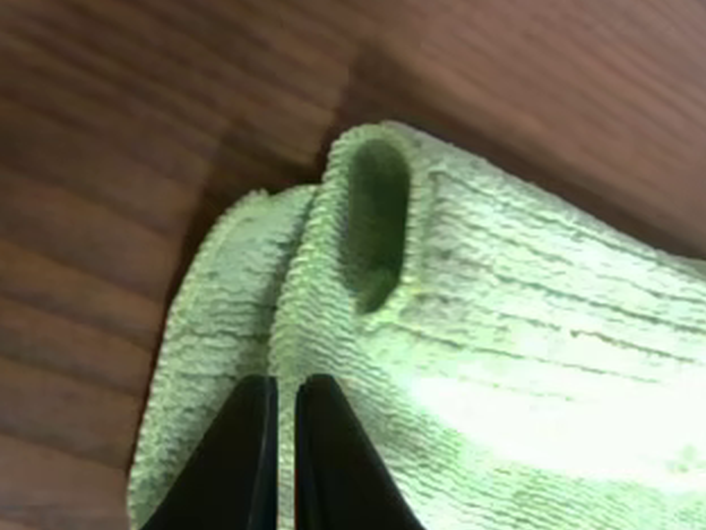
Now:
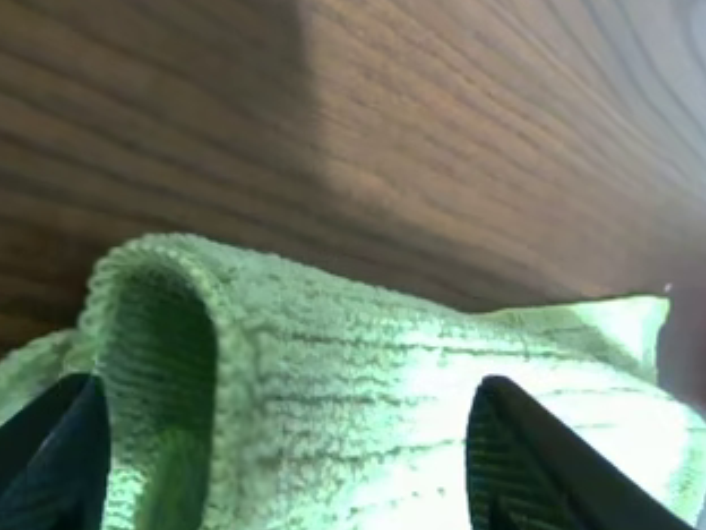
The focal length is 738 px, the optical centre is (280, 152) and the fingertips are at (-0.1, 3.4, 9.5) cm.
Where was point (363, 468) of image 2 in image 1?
[510, 285]
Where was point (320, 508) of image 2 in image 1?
[478, 297]
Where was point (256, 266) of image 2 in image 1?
[441, 144]
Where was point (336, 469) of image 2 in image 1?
[489, 277]
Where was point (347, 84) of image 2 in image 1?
[511, 44]
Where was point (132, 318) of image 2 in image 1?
[358, 183]
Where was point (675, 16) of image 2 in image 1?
out of view
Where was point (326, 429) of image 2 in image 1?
[482, 248]
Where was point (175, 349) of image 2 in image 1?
[385, 211]
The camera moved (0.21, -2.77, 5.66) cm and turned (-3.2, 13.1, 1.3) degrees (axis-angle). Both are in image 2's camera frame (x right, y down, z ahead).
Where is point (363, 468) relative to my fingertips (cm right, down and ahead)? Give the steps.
Match in image 1: (510, 285)
Lens distortion: small
Without the rotation = (510, 285) rotated by (3.2, -13.1, -1.3) degrees = (336, 235)
Parallax in y = 235 − 468 = -233 px
Pixels from centre = 235 − 152 = 83 px
Depth = (focal length × move down − pixels from centre × move ahead) / parallax = (738 × (-2.77) − 83 × 5.66) / (-233) = (-2044.26 − 469.78) / (-233) = -2514.04 / (-233) = 10.8 cm
Right of the camera = (x − centre x) × depth / focal length = (363 − 280) × 10.8 / 738 = 1.2 cm
Down from the camera = (y − centre y) × depth / focal length = (468 − 152) × 10.8 / 738 = 4.6 cm
From the fingertips = (right, down, depth) − fingertips = (1.2, 4.6, 10.8) − (-0.1, 3.4, 9.5) = (1.3, 1.2, 1.3) cm
Between the fingers? maybe
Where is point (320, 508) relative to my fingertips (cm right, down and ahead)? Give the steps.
Match in image 1: (478, 297)
Lens distortion: small
Without the rotation = (478, 297) rotated by (3.2, -13.1, -1.3) degrees = (306, 248)
Parallax in y = 248 − 508 = -260 px
Pixels from centre = 248 − 152 = 96 px
Depth = (focal length × move down − pixels from centre × move ahead) / parallax = (738 × (-2.77) − 96 × 5.66) / (-260) = (-2044.26 − 543.36) / (-260) = -2587.62 / (-260) = 10.0 cm
Right of the camera = (x − centre x) × depth / focal length = (320 − 280) × 10.0 / 738 = 0.5 cm
Down from the camera = (y − centre y) × depth / focal length = (508 − 152) × 10.0 / 738 = 4.8 cm
From the fingertips = (right, down, depth) − fingertips = (0.5, 4.8, 10.0) − (-0.1, 3.4, 9.5) = (0.6, 1.4, 0.5) cm
Between the fingers? maybe
